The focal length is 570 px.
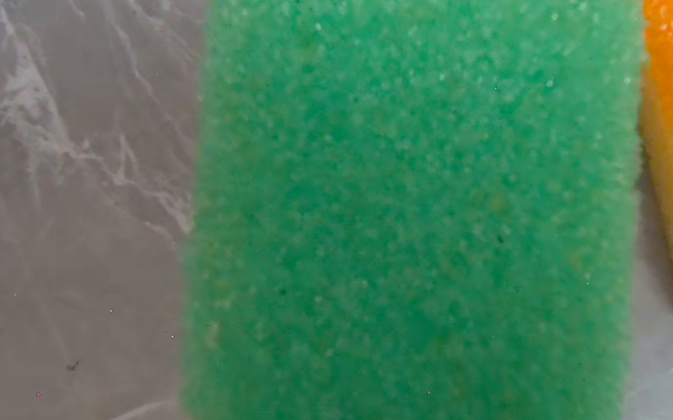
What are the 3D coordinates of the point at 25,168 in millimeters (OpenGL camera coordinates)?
(-78, 10, -153)

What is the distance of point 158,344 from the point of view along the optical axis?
143 mm

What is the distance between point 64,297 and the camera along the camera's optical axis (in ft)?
0.487

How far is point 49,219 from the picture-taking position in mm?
151

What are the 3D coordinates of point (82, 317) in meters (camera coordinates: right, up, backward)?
(-0.061, -0.024, -0.147)

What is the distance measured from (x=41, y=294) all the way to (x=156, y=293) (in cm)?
3.0

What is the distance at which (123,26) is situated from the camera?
0.496 feet

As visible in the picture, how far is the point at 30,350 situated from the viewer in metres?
0.149

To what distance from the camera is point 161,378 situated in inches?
5.59

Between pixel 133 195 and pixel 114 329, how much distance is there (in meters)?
0.031

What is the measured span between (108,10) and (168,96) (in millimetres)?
28

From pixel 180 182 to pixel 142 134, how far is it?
1.6 cm

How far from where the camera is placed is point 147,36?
149 mm

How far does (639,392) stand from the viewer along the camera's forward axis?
0.120 metres

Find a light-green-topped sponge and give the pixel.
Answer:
[414,270]
